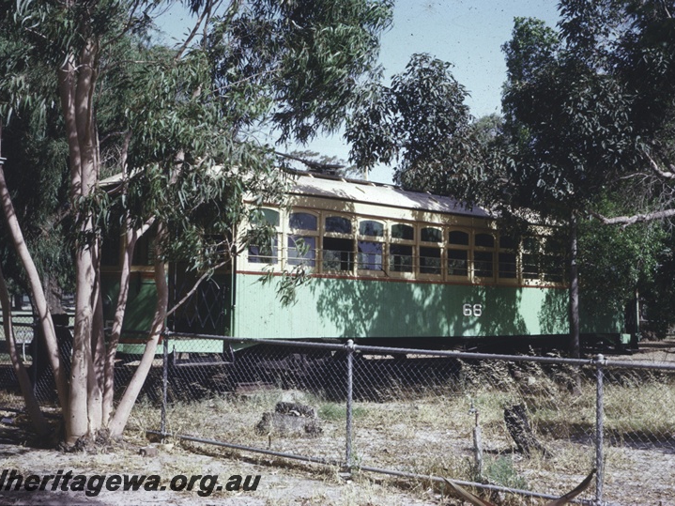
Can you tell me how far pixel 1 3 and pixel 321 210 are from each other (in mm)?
5519

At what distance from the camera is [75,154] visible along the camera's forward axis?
854 centimetres

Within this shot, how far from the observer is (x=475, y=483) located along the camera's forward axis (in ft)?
20.1

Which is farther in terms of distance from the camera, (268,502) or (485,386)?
(485,386)

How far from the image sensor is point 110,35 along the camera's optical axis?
9356 mm

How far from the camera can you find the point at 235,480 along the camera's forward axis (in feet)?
23.4

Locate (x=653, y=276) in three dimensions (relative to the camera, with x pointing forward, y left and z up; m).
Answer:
(16.14, -6.68, -0.50)

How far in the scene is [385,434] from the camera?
964 cm

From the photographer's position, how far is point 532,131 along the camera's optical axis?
15.2 m

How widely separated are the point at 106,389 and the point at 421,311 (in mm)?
6523

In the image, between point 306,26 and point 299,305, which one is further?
point 299,305

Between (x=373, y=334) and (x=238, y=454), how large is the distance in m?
5.07

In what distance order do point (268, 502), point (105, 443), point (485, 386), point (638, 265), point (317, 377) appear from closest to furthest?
1. point (268, 502)
2. point (105, 443)
3. point (485, 386)
4. point (317, 377)
5. point (638, 265)

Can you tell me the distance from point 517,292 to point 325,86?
771 centimetres

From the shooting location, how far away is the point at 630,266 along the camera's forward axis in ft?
52.6

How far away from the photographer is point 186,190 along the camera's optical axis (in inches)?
320

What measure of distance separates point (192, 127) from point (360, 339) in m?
6.60

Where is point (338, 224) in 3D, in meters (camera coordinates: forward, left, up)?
(12.61, -0.02, 0.47)

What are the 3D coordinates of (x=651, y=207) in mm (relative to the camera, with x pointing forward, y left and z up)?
(16985, -6966, 1001)

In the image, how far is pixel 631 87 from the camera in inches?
532

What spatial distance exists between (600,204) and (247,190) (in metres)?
9.77

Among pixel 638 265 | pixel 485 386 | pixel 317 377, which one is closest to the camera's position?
pixel 485 386

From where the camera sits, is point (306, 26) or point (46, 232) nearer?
point (306, 26)
